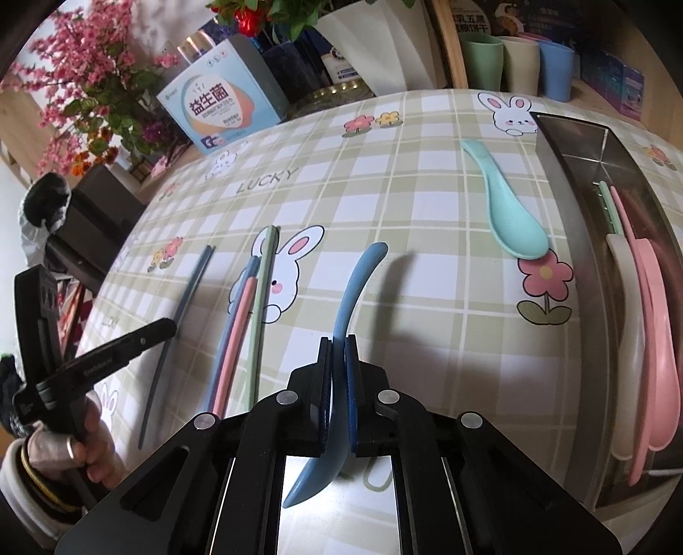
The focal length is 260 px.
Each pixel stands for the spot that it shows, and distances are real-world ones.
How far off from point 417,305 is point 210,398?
0.527ft

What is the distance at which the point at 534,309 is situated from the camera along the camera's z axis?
12.0 centimetres

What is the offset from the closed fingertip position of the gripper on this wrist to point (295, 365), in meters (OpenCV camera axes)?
(-0.028, 0.015, 0.031)

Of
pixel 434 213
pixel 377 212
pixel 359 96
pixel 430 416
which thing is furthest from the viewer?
pixel 359 96

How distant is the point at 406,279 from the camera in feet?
0.53

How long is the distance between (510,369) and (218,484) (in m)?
0.14

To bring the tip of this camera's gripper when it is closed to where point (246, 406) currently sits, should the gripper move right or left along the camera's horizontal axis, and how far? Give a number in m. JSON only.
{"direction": "left", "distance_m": 0.062}

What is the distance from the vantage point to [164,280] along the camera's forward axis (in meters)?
0.28

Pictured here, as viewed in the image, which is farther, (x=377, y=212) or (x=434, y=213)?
(x=377, y=212)

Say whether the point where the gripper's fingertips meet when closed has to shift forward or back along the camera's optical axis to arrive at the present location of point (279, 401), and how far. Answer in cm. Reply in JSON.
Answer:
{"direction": "back", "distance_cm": 5.7}

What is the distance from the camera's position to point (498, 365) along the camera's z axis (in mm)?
115

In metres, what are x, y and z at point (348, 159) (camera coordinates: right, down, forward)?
(0.012, -0.131, 0.257)

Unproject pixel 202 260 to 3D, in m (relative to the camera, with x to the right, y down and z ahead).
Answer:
(-0.145, -0.025, 0.259)

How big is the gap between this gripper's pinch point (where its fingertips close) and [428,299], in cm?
6.3

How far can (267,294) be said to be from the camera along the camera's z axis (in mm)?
199

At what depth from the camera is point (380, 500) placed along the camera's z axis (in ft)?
0.33

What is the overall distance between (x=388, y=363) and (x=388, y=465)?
0.06 m

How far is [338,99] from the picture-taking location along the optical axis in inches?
17.55

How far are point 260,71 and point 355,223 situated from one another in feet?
1.50

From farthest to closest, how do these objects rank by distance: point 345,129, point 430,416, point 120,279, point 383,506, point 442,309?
1. point 120,279
2. point 345,129
3. point 442,309
4. point 383,506
5. point 430,416

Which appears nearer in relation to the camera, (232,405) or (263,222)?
(232,405)

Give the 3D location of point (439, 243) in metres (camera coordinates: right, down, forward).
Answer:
(0.068, -0.026, 0.166)

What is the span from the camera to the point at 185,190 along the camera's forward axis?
0.42m

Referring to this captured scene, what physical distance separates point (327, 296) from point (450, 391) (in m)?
0.10

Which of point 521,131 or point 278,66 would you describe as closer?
point 521,131

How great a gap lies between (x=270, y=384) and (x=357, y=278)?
8.9cm

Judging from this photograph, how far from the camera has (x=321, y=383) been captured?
84 millimetres
